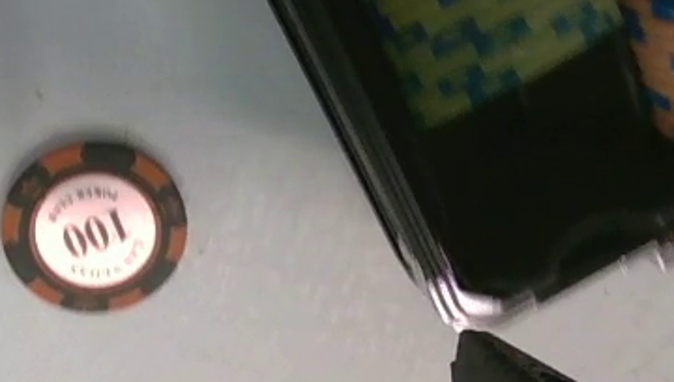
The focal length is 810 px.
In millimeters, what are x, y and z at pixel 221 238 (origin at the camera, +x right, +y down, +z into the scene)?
(-27, 11, 181)

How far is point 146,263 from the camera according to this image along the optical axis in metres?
0.175

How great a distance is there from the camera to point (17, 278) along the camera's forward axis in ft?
0.552

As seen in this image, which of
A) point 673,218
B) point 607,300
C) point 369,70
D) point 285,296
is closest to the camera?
point 369,70

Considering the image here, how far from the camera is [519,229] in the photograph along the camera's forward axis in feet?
0.541

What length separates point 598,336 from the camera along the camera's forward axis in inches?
8.87

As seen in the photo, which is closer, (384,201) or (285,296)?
(384,201)

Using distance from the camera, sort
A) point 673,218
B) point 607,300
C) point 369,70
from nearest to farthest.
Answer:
point 369,70 < point 673,218 < point 607,300

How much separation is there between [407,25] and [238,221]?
0.214 feet

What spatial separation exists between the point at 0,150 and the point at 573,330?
153mm

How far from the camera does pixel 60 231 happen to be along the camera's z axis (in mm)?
167

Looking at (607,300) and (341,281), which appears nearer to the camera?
(341,281)

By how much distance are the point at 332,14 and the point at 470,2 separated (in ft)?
0.071

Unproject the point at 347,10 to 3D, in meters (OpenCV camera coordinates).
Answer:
(0.001, -0.029, 0.137)

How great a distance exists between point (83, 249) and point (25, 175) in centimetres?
2.1

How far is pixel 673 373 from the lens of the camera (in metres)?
0.239

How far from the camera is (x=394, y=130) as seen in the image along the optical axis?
148 millimetres

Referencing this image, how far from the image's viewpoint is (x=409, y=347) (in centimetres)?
20.8

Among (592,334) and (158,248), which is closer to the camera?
(158,248)

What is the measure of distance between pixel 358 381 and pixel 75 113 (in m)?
0.099

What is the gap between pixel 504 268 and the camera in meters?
0.164

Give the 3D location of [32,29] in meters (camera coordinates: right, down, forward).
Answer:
(-0.059, -0.032, 0.153)

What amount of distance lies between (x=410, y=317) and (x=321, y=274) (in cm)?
2.8
